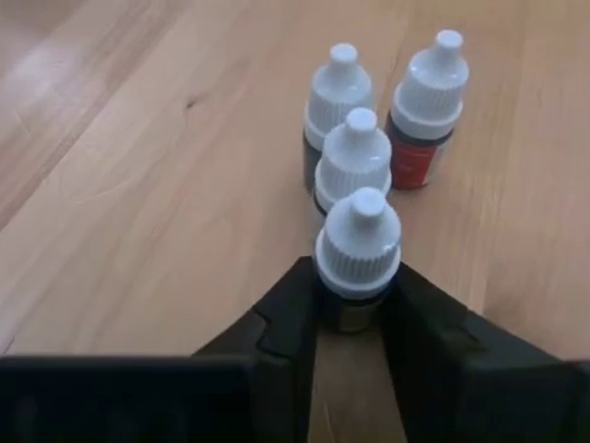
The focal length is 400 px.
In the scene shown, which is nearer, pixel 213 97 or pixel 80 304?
pixel 80 304

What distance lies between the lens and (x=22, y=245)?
11.5 centimetres

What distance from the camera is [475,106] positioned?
5.36 inches

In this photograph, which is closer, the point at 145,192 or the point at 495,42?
the point at 145,192

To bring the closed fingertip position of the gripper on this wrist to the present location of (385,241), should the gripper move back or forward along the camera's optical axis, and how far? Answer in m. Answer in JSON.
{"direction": "back", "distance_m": 0.041}

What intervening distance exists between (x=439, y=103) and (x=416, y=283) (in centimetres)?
4.2

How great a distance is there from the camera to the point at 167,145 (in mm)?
132

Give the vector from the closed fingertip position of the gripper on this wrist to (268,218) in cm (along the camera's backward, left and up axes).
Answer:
(-0.8, 2.2, 1.9)

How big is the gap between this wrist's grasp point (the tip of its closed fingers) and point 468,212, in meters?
0.04

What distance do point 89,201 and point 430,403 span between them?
0.11m

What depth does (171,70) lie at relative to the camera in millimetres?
151

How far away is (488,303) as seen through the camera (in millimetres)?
101

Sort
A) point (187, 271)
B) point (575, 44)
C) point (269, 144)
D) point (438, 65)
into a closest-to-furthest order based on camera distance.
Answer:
point (438, 65), point (187, 271), point (269, 144), point (575, 44)

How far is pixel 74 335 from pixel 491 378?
0.313 feet

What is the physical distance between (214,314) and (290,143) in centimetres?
6.0

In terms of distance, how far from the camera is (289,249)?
111 mm

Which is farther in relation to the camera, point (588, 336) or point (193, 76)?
point (193, 76)

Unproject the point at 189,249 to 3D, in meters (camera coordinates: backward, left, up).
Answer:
(-0.113, 0.029, -0.008)

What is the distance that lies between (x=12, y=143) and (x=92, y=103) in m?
0.03

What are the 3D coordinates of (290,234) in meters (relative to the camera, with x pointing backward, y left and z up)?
(-0.114, 0.001, -0.004)

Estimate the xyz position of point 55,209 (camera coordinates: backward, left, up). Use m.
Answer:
(-0.121, 0.071, 0.004)

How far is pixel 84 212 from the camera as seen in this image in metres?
0.12

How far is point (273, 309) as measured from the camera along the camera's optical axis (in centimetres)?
7.6

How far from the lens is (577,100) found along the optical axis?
0.14 meters

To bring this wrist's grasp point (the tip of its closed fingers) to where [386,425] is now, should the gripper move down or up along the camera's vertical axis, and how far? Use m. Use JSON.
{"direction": "down", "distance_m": 0.029}

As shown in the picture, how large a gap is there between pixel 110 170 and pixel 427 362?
0.354 feet

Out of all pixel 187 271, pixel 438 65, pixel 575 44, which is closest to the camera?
pixel 438 65
